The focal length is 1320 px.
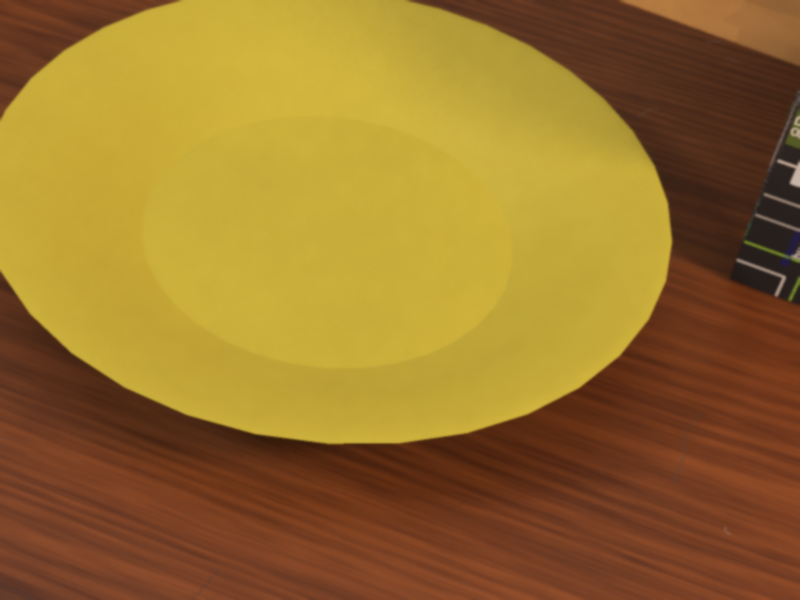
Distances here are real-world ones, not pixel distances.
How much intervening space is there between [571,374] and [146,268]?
10.8 cm

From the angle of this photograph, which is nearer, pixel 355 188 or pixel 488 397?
pixel 488 397

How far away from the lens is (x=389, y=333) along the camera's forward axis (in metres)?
0.320

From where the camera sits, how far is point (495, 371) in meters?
0.303

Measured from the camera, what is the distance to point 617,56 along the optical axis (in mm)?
424

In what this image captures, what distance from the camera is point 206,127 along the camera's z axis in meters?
0.365

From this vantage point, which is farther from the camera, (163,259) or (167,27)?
(167,27)

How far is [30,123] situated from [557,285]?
0.457 ft

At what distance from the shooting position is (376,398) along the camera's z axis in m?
0.294

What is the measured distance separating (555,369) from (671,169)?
113 mm

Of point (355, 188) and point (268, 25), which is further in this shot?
point (268, 25)

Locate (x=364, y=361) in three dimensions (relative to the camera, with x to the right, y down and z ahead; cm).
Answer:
(-0.8, 1.5, 31.2)

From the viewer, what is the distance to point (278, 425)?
27.2 centimetres

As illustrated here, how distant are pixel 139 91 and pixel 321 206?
0.061 metres

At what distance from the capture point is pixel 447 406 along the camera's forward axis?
28.8 centimetres

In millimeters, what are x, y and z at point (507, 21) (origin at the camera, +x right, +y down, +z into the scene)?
(35, -91, 430)

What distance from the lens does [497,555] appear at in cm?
28.3
